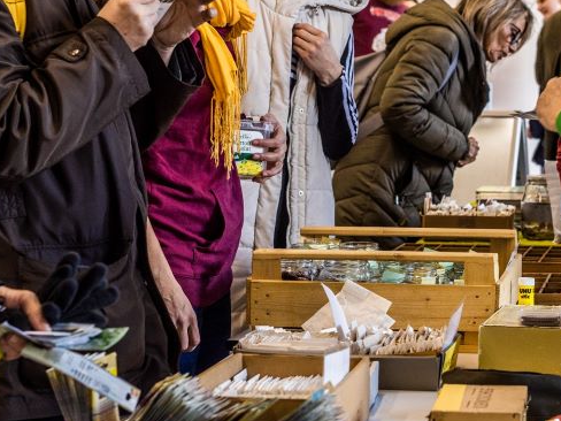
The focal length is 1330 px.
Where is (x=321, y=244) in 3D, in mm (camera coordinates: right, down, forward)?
(95, 79, 3111)

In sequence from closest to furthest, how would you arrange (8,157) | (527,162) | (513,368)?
(8,157) → (513,368) → (527,162)

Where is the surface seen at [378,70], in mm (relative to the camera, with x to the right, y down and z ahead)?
(342, -487, 4625)

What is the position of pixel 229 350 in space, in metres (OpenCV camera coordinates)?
(-0.11, 0.31, 2.97)

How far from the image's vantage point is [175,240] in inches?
109

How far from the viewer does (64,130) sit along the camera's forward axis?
204 centimetres

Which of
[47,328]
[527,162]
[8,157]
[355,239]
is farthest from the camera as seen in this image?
[527,162]

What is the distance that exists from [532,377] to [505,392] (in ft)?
0.63

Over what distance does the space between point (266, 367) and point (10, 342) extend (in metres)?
0.66

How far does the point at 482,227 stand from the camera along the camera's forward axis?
3823 millimetres

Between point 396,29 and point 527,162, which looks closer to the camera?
point 396,29

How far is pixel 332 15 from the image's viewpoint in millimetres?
3467

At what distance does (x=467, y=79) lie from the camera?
4672 mm

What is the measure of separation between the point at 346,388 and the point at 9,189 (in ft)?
1.98

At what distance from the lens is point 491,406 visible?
6.30 ft

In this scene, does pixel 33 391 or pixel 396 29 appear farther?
pixel 396 29

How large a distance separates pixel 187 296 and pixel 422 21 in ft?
6.72

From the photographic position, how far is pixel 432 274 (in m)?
2.70

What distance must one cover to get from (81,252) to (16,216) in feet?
0.41

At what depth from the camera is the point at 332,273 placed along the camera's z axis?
2750mm

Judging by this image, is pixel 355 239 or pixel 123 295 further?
pixel 355 239

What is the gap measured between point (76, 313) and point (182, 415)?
21 centimetres

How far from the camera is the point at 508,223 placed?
378 cm
